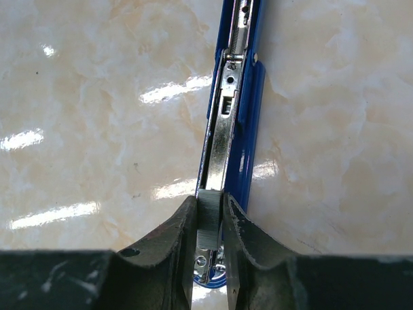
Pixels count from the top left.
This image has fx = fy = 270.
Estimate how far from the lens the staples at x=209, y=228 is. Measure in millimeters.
149 mm.
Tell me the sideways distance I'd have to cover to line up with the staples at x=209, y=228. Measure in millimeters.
Left by 1 mm.
